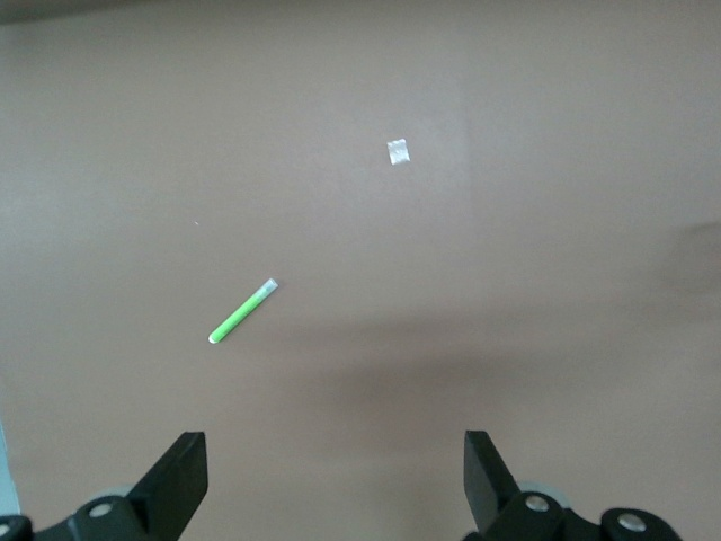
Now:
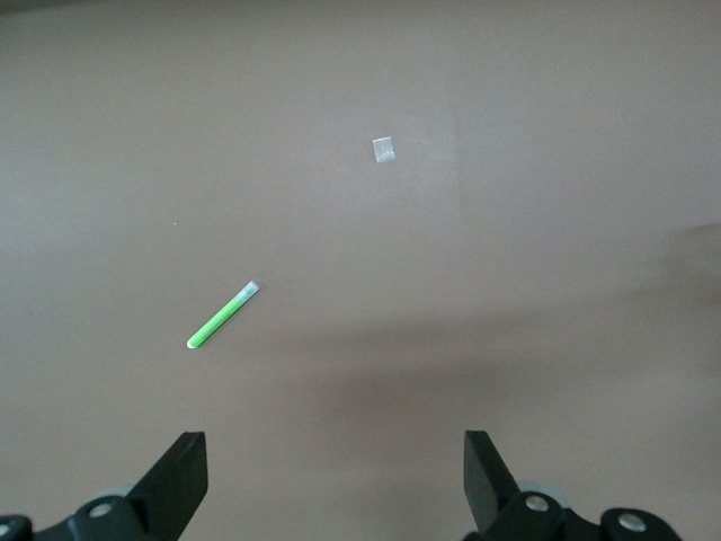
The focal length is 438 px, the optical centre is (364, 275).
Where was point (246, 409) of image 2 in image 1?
[265, 401]
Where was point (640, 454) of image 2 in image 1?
[643, 443]
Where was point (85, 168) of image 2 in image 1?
[108, 170]
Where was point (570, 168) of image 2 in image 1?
[578, 169]
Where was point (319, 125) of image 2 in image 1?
[336, 128]
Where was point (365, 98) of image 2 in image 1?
[380, 102]
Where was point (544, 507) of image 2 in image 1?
on the gripper
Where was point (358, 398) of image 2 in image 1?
[373, 390]
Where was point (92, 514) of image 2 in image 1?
on the gripper
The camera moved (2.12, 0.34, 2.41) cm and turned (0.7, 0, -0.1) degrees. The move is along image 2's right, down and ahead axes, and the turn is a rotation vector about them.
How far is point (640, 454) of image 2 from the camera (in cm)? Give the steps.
Match in image 1: (643, 443)
Lens distortion: small
Corrected for the turn = (643, 443) rotated by (-0.7, 0, 0.1) degrees = (644, 450)
Disparity in x = 644 - 640 = 4 px, too small to triangulate
Estimated depth ≈ 57.5 cm
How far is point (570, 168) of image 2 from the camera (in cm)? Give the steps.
Match in image 1: (578, 169)
Lens distortion: small
Corrected for the turn = (578, 169) rotated by (-0.7, 0, 0.1) degrees = (578, 175)
Disparity in x = 578 - 570 = 8 px, too small to triangulate
Estimated depth ≈ 54.6 cm
